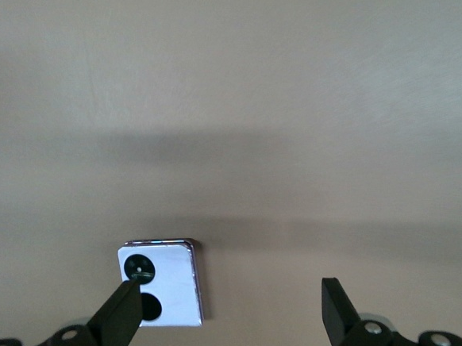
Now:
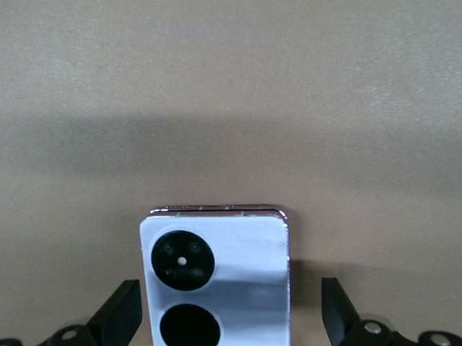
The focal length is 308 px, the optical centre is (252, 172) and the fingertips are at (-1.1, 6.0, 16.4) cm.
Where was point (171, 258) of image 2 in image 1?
[133, 268]
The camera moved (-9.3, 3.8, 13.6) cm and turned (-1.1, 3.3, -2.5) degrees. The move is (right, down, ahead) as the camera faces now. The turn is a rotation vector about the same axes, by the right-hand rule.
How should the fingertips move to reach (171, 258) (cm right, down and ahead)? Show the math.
Same point in image 1: (133, 268)
Lens distortion: small
With the camera's turn undone = (133, 268) rotated by (1.1, -3.3, 2.5) degrees = (109, 258)
Disparity in x = 109 - 171 = -62 px
Pixels from centre = 109 - 252 = -143 px
Depth = (focal length * move right - pixels from centre * move ahead) / disparity = (308 * (-9.3) - (-143) * 13.6) / (-62) = (-2864.4 - (-1944.8)) / (-62) = -919.6 / (-62) = 14.8 cm
Right of the camera = (x - centre x) * depth / focal length = (171 - 252) * 14.8 / 308 = -3.9 cm
Down from the camera = (y - centre y) * depth / focal length = (258 - 172) * 14.8 / 308 = 4.1 cm
From the fingertips = (right, down, depth) - fingertips = (-3.9, 4.1, 14.8) - (-1.1, 6.0, 16.4) = (-2.8, -1.9, -1.6) cm
Would closing now pinch that exact spot? no
